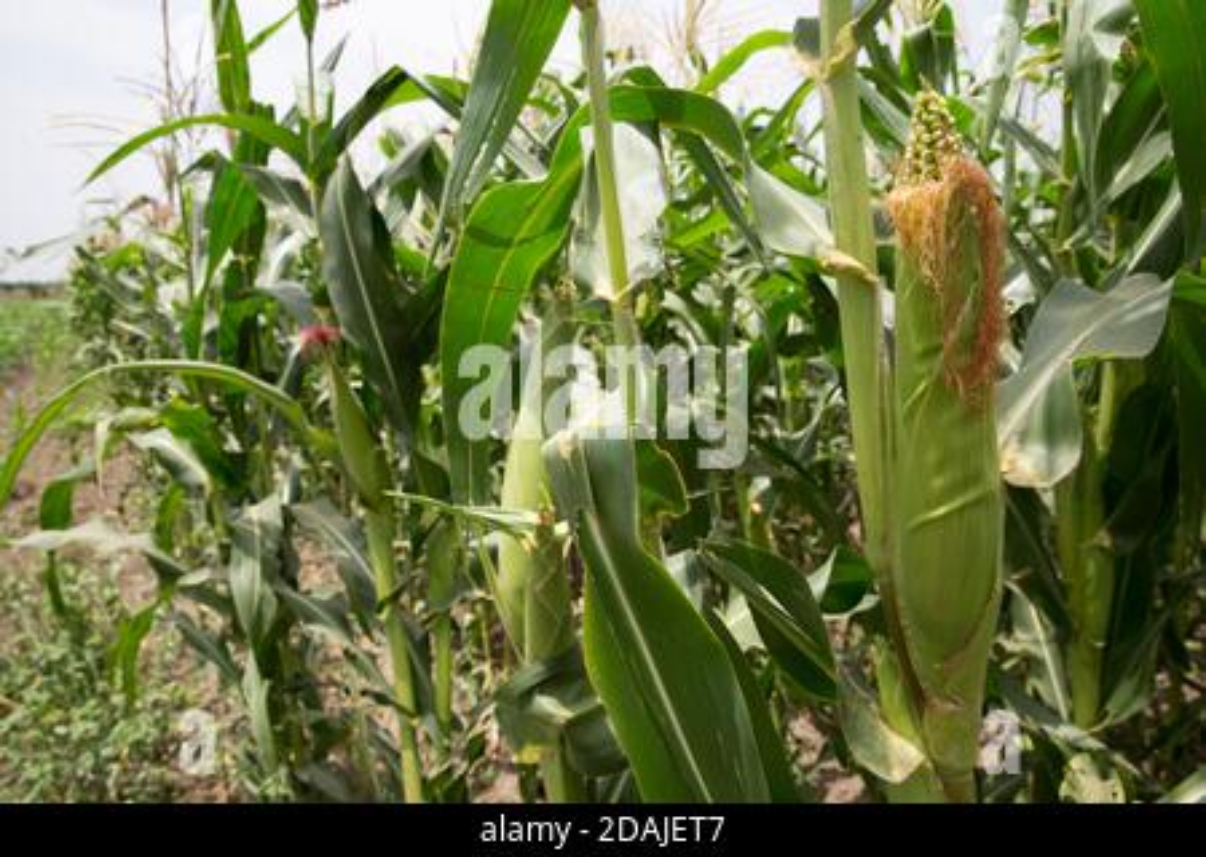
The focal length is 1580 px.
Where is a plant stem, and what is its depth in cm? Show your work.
Location: (395, 649)
Endpoints: (376, 512), (416, 802)
Span in pixels = √((416 - 376)² + (802 - 512)²) = 293 px
Real span ≈ 21.9 cm
Depth = focal length · real span / span in pixels = 1580 · 21.9 / 293 = 118.1 cm
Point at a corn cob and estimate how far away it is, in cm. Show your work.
Location: (947, 435)
Endpoints: (931, 92), (952, 799)
Span in pixels = √((952 - 931)² + (799 - 92)²) = 707 px
Real span ≈ 32.2 cm
Depth = focal length · real span / span in pixels = 1580 · 32.2 / 707 = 72.0 cm
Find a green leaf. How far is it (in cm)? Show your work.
Location: (652, 641)
Endpoints: (569, 437), (716, 799)
Span in pixels = √((716 - 569)² + (799 - 437)²) = 391 px
Real span ≈ 18.6 cm
Depth = focal length · real span / span in pixels = 1580 · 18.6 / 391 = 75.2 cm
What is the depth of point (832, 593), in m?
0.971
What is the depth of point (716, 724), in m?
0.760
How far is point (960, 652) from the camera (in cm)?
73.7
